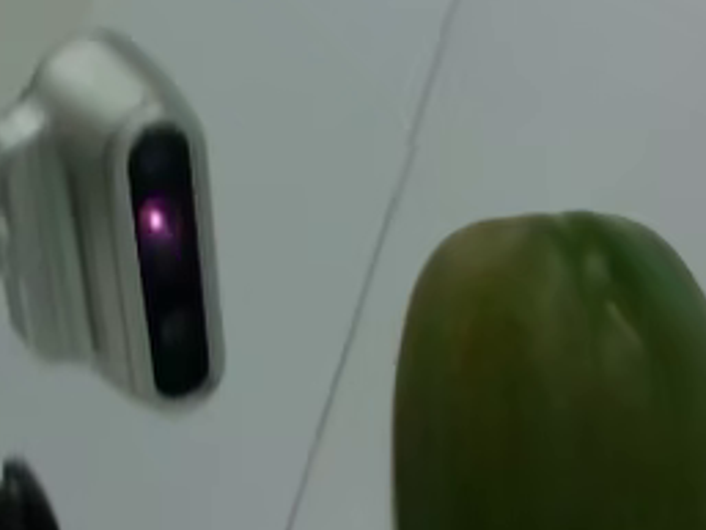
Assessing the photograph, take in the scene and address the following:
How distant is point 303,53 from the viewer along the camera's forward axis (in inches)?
35.35

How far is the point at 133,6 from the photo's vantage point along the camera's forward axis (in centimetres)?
109.8

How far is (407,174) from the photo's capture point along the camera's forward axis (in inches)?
30.79

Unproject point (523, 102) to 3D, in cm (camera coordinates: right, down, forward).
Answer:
(7.4, -7.1, 73.2)

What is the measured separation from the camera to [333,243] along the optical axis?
811 millimetres

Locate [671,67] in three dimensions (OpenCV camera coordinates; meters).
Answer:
(0.125, -0.078, 0.666)

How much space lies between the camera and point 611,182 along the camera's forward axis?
2.197ft

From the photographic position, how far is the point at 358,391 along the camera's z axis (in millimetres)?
752

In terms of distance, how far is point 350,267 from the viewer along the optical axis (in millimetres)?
791

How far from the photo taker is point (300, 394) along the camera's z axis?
78.7 centimetres

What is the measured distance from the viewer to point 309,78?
2.897ft
